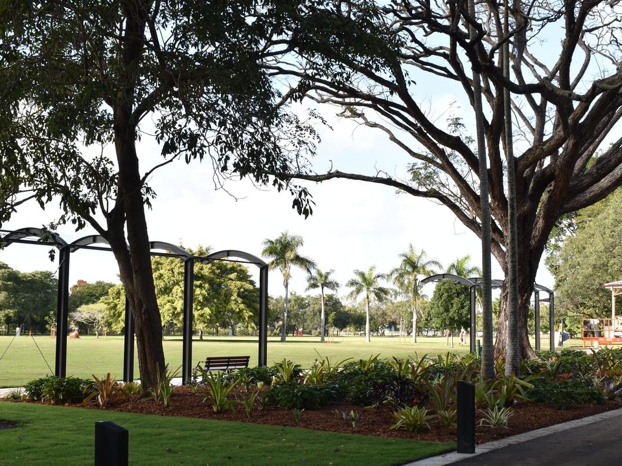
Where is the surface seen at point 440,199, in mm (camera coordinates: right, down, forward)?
(3797, -999, 21158)

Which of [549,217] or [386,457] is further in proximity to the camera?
[549,217]

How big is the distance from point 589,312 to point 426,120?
3319cm

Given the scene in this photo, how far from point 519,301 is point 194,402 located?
10800mm

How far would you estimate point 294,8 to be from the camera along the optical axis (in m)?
9.66

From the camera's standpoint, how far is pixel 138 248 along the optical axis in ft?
40.6

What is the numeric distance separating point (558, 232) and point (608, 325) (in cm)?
673

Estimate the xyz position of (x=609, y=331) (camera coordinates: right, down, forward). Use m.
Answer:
(15.48, 5.13, 37.35)

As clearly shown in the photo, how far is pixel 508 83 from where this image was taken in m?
14.1

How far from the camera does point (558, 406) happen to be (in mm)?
11743

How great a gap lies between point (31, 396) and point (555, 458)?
8775 mm

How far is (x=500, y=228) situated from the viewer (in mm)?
19747

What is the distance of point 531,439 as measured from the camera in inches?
354

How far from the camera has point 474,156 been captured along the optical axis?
18.6 meters

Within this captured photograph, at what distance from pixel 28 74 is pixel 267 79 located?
3603 mm

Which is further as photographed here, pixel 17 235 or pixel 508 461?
pixel 17 235

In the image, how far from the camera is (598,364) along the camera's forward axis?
655 inches

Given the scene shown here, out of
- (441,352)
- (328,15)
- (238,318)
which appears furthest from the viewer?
(238,318)

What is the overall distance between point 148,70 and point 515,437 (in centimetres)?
717

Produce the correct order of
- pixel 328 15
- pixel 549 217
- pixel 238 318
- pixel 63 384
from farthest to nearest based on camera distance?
pixel 238 318 > pixel 549 217 > pixel 63 384 > pixel 328 15

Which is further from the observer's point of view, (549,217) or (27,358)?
(27,358)

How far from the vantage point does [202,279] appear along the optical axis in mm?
59408

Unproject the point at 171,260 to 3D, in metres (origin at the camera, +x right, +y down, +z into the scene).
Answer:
(-11.98, 2.36, 61.89)
